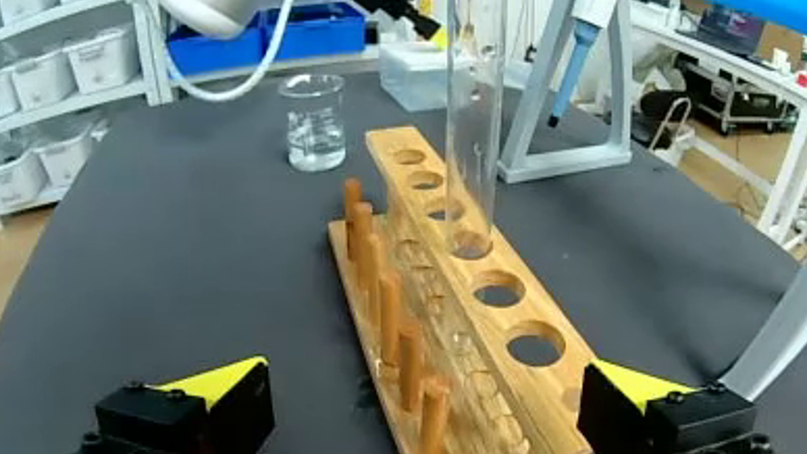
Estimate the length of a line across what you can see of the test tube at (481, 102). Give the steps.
True size: about 1.9 cm
Endpoints: (448, 102), (500, 103)
Apparent size = sqrt((500 - 448)^2 + (103 - 102)^2) = 52 px
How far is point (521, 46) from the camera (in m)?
2.587
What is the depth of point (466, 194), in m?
0.177
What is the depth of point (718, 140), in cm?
258.1
